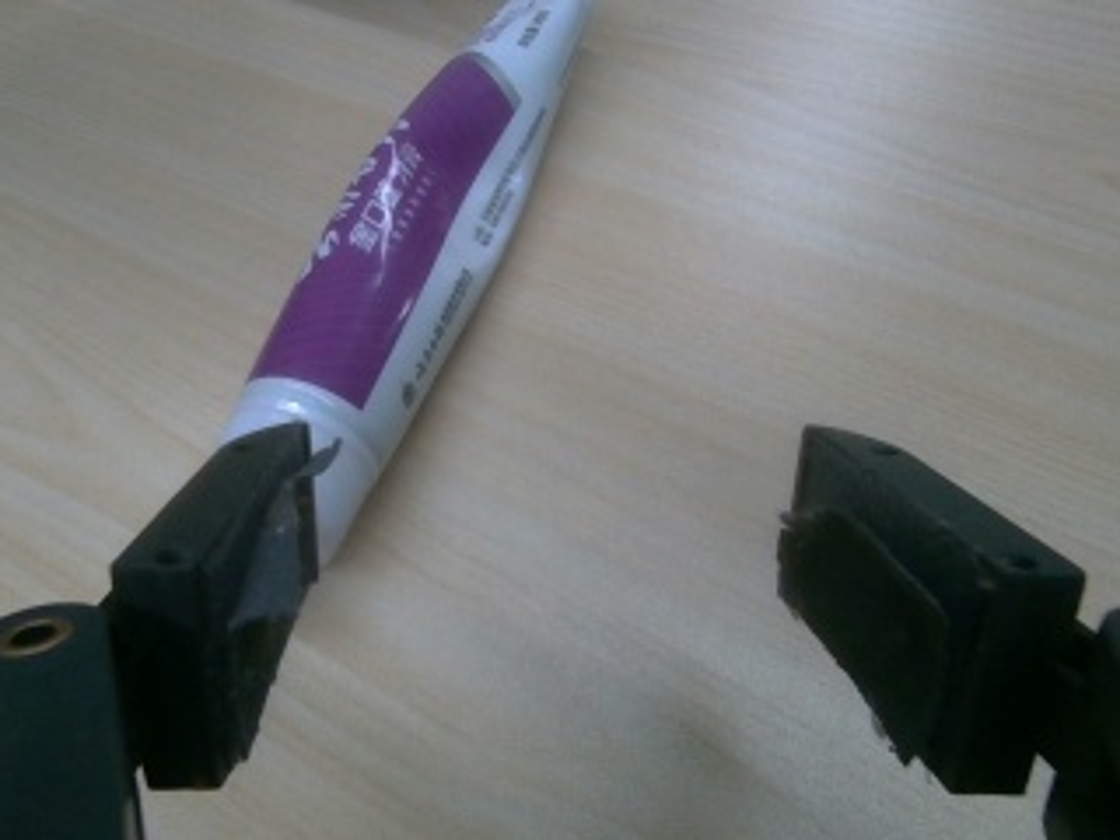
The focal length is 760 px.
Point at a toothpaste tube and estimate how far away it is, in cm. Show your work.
Pixel: (418, 232)
Endpoints: (333, 215), (478, 293)
Span in the image = √((478 - 333)² + (293 - 215)²) = 165 px
True span ≈ 3.5 cm
Distance = focal length · true span / span in the image = 760 · 3.5 / 165 = 16.1 cm
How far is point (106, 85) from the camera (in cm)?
24.6
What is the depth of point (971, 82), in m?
0.219
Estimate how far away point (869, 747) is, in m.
0.124
